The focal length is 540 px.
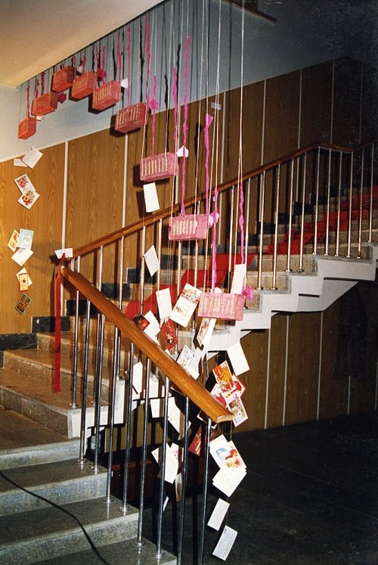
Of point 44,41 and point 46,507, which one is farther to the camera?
point 44,41

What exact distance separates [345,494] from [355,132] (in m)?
5.13

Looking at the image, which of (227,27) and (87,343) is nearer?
(87,343)

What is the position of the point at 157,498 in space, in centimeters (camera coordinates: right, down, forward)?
(-23, 160, 399)

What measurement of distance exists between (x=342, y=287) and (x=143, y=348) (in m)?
2.56

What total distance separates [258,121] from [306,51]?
107cm

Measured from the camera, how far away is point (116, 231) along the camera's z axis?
3.57 m

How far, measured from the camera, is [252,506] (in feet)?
13.0

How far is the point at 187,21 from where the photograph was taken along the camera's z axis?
4324 mm

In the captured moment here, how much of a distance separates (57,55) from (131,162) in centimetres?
156

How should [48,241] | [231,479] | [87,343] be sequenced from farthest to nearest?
[48,241] → [87,343] → [231,479]

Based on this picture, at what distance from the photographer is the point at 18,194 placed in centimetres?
440

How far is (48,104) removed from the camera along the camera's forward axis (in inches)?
155

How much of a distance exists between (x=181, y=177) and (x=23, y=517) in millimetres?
3762

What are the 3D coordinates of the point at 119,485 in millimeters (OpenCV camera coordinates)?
(-542, 1571, 4160)

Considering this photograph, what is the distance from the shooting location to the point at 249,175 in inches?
148

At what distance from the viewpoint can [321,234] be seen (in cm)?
470

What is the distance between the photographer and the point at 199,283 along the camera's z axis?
13.7 ft

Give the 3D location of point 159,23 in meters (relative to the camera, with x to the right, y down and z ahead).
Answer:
(-0.25, -2.19, 4.54)

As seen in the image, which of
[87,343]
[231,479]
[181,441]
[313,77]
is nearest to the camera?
[231,479]

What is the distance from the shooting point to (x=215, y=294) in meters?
2.80

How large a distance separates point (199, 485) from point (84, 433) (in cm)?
194
